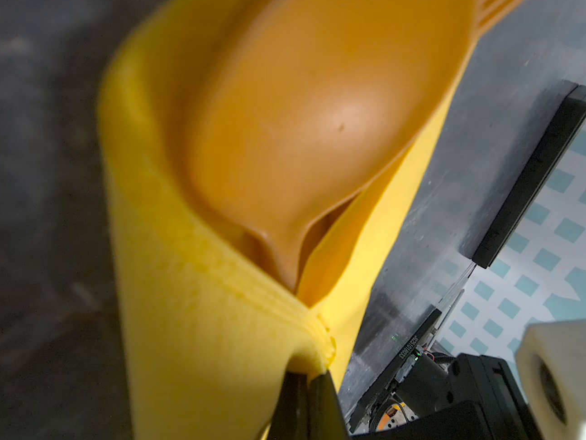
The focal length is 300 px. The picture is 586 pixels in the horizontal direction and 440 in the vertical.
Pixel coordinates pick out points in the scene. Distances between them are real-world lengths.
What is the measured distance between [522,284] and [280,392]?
635 millimetres

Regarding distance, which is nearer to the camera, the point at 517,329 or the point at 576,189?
the point at 576,189

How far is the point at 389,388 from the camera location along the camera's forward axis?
0.37 m

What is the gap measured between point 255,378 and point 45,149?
0.192 feet

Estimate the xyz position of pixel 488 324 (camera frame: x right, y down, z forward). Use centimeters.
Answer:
(40.5, 20.1, 61.3)

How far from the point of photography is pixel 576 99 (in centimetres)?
31.4

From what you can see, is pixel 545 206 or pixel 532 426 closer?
pixel 532 426

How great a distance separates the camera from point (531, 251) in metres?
0.52

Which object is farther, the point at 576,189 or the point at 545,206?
the point at 545,206

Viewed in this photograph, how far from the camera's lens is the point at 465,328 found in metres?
0.65

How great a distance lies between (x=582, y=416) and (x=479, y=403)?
0.08 m

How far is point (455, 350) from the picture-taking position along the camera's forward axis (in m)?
0.69

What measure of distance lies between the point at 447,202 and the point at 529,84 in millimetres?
79

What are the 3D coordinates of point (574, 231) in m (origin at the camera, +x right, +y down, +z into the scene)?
(0.454, 0.018, 0.467)

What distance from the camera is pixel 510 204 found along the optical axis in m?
0.40

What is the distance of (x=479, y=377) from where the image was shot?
15.7cm

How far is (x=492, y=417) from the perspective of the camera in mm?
142
